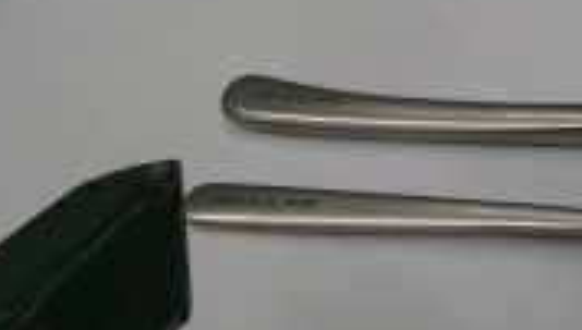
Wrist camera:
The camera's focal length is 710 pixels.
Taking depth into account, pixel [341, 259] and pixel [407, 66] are 6.3 cm apart.
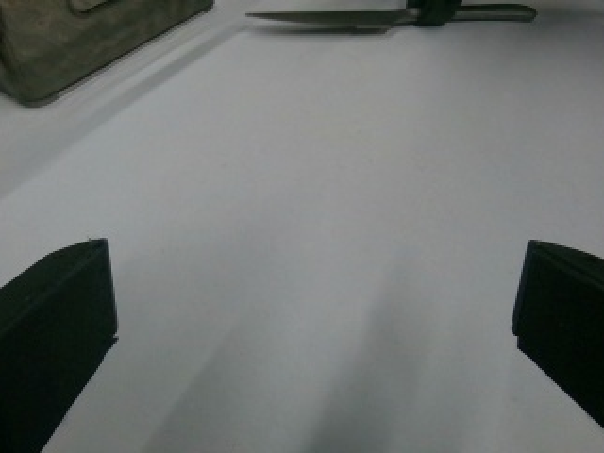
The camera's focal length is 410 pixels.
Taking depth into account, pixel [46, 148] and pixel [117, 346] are 10.3 cm apart.
